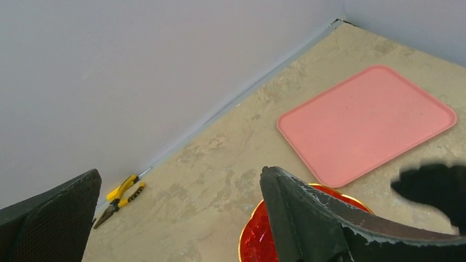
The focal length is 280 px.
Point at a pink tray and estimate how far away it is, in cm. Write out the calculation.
Position in the image: (373, 116)
Endpoints: (300, 156), (422, 90)
Span in the image = sqrt((422 - 300)^2 + (156 - 90)^2) = 139 px
Actual span: about 30.7 cm
Depth = focal length * actual span / span in the image = 280 * 30.7 / 139 = 61.8 cm
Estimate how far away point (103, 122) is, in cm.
62.9
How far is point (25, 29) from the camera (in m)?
0.47
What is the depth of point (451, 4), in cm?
60.4
